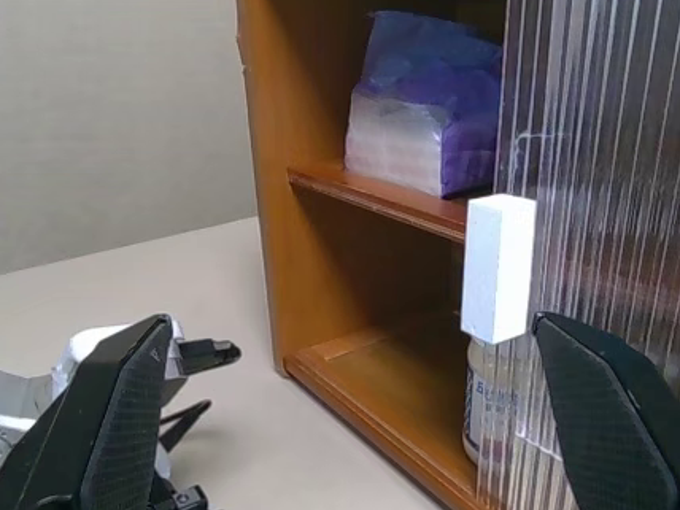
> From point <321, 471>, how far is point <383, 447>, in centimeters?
4.2
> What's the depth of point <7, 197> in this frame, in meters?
0.924
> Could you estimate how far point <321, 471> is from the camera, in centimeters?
37.8
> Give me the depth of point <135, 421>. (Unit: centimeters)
8.5
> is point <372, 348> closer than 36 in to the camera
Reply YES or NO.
YES.
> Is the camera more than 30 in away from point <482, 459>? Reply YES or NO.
NO.
